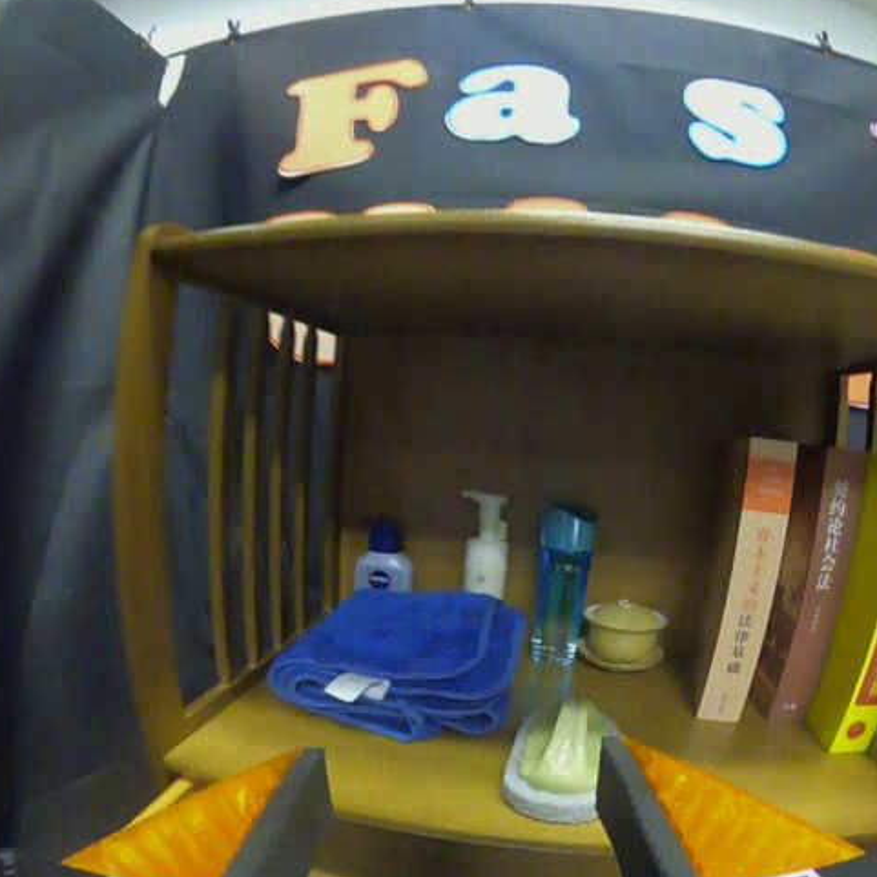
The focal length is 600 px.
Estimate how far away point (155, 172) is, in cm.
113.2
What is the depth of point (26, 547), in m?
0.924
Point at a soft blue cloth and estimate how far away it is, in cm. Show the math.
Pixel: (420, 640)
Edges: (272, 666), (515, 666)
Size in pixels = 515 - 272 = 243 px
Real size ≈ 21.8 cm
Distance = focal length · real size / size in pixels = 600 · 21.8 / 243 = 53.8 cm
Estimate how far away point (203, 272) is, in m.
0.394
